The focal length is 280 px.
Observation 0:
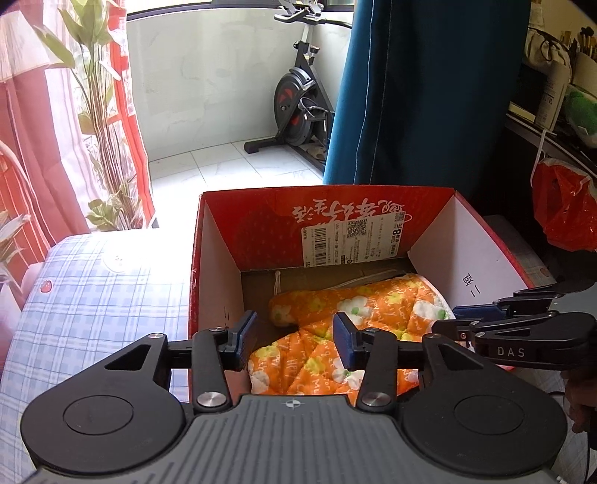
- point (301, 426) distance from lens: 0.052 m.
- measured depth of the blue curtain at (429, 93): 0.339 m.
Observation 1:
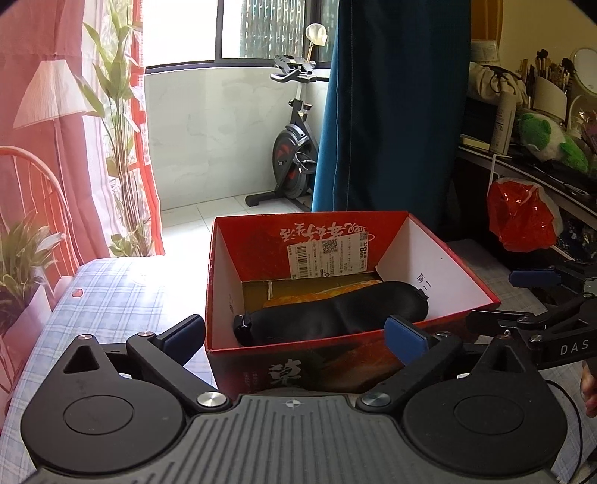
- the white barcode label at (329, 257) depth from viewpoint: 0.441 m.
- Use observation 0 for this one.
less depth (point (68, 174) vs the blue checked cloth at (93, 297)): The blue checked cloth at (93, 297).
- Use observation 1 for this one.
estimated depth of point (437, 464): 0.036 m.
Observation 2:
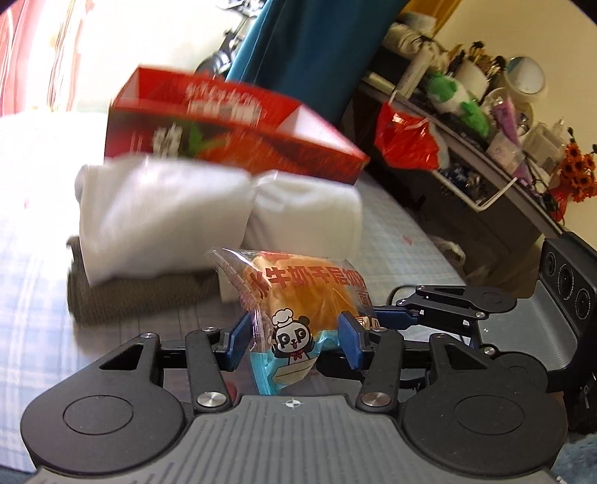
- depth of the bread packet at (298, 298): 0.158 m.
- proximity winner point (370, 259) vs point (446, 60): Point (370, 259).
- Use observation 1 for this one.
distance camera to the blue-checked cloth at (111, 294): 0.410 m.
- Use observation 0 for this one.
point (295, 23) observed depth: 1.425 m.
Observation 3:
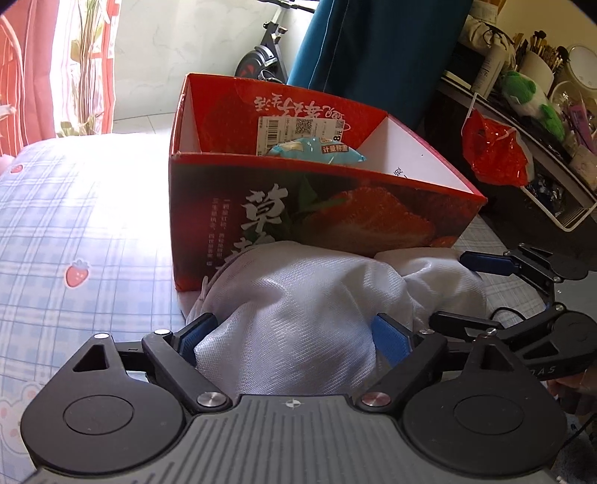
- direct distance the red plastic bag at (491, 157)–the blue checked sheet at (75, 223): 0.649 m.
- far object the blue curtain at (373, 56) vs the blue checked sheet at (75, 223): The blue curtain.
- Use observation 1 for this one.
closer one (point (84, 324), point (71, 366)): Point (71, 366).
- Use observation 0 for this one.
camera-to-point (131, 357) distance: 0.077 m.
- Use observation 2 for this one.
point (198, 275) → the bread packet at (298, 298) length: 0.109 m.
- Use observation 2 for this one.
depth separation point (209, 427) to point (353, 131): 0.851 m.
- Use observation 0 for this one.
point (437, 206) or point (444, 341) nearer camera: Point (444, 341).
